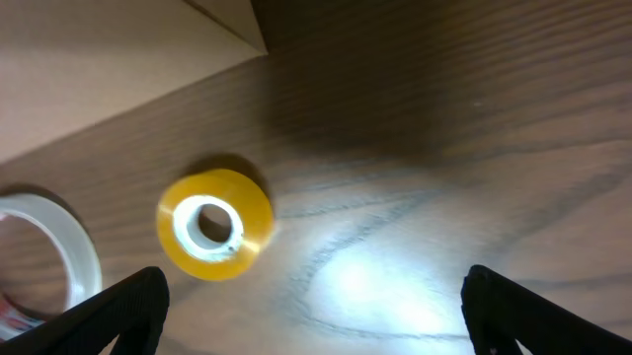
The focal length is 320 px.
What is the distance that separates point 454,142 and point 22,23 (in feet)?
0.502

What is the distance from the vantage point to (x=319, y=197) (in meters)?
0.162

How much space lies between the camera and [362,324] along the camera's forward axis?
16.8cm

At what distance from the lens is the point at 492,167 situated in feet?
0.477

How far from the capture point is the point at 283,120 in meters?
0.159

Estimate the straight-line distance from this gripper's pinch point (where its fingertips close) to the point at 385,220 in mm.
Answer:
74

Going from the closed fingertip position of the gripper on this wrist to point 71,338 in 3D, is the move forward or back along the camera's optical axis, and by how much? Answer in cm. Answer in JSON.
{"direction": "back", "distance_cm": 3.5}

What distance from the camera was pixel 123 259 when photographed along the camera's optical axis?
0.189 meters

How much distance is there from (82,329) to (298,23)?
14.1cm

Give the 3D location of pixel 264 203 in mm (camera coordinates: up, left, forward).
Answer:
(-14, 25, 163)

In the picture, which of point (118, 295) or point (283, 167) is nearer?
point (118, 295)

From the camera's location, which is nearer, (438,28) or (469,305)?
(469,305)

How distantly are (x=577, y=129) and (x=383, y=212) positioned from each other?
0.090 meters

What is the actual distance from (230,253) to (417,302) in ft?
0.318

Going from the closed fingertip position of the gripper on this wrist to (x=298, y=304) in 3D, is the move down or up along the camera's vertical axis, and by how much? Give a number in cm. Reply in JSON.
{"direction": "down", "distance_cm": 3.5}

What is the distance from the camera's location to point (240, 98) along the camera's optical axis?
0.162m

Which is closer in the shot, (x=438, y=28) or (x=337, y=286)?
(x=438, y=28)

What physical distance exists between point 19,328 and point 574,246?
316 mm

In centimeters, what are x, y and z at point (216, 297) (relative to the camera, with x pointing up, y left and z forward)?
(-6.9, 5.5, 18.1)

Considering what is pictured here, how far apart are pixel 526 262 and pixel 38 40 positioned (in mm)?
199

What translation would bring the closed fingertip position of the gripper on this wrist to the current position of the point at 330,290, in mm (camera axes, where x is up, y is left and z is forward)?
(-25, -9, 74)

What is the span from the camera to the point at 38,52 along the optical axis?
89 millimetres

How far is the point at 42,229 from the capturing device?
0.182 meters

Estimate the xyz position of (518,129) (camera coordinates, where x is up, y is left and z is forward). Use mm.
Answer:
(21, -91, 141)

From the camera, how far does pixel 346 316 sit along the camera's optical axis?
0.555 ft
